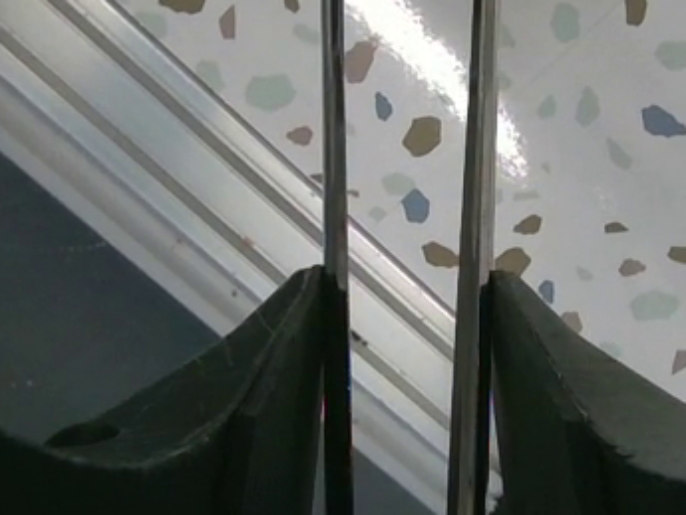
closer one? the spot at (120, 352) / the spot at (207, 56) the spot at (207, 56)
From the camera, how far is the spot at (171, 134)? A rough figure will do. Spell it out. thirty-four centimetres
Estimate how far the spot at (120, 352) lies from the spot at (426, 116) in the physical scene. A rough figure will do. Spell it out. nineteen centimetres
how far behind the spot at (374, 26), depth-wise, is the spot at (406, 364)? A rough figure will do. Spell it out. seven centimetres
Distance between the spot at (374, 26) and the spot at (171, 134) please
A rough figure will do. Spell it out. ten centimetres
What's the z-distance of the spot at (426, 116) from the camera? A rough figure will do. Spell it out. thirty-two centimetres
